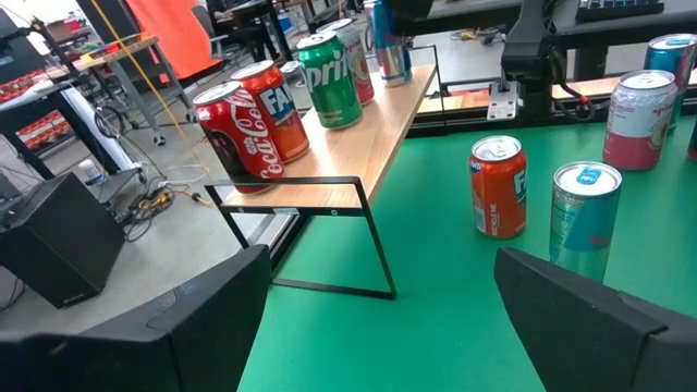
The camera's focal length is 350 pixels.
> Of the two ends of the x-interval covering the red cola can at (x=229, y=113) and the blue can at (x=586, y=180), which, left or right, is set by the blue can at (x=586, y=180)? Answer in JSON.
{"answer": "right"}
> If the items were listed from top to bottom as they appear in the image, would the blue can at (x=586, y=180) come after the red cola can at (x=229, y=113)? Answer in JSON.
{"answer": "yes"}
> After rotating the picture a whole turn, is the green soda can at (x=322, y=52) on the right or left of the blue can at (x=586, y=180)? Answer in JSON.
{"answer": "left"}
